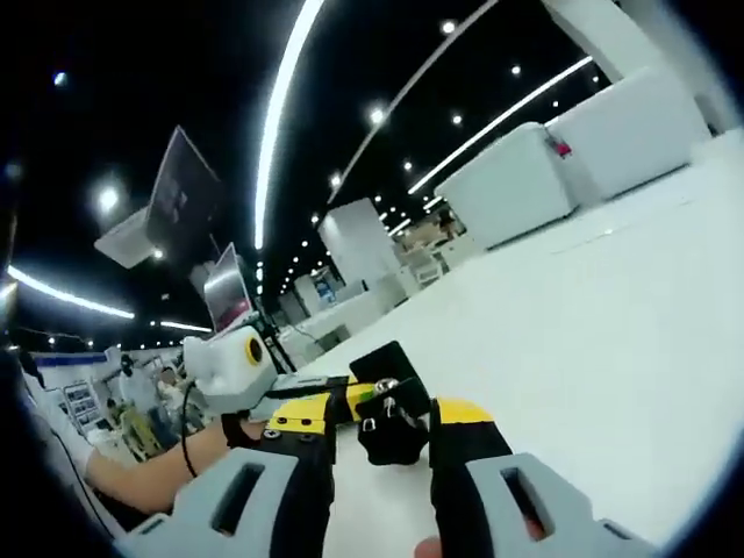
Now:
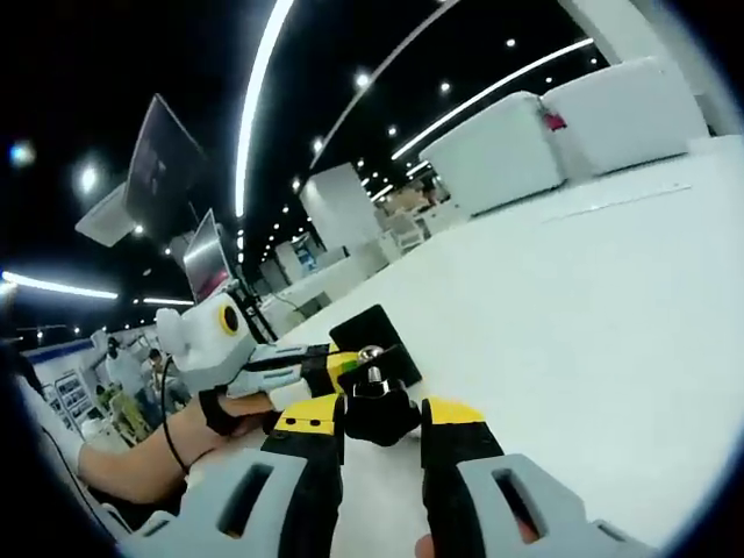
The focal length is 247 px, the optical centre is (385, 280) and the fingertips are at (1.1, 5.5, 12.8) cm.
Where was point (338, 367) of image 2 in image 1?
[356, 397]
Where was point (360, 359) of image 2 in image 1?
[377, 390]
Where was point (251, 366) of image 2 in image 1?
[273, 394]
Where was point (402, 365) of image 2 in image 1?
[416, 397]
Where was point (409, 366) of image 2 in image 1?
[423, 398]
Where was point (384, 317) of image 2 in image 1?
[400, 353]
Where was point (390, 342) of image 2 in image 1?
[405, 375]
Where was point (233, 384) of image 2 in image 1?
[255, 409]
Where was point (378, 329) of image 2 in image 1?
[395, 364]
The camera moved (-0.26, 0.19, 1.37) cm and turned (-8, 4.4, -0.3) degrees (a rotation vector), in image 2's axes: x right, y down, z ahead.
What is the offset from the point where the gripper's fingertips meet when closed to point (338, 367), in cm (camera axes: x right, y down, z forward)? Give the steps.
In image 1: (356, 397)
Lens distortion: small
With the camera's turn undone = (356, 397) rotated by (8, -4.4, 0.3) degrees = (338, 358)
Shift in y = 358 − 367 = -9 px, too small to triangulate
Estimated depth ≈ 17.8 cm
Right of the camera ≈ -3.5 cm
Down from the camera ≈ 6.7 cm
From the fingertips = (right, down, depth) − fingertips = (-3.5, 6.7, 17.8) − (1.1, 5.5, 12.8) = (-4.6, 1.2, 5.0) cm
Between the fingers? no
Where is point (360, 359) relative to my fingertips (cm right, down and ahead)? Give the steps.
In image 1: (377, 390)
Lens distortion: small
With the camera's turn undone = (377, 390) rotated by (8, -4.4, 0.3) degrees = (358, 351)
Shift in y = 351 − 359 = -8 px, too small to triangulate
Estimated depth ≈ 16.5 cm
Right of the camera ≈ -1.7 cm
Down from the camera ≈ 5.5 cm
From the fingertips = (right, down, depth) − fingertips = (-1.7, 5.5, 16.5) − (1.1, 5.5, 12.8) = (-2.8, 0.0, 3.7) cm
Between the fingers? no
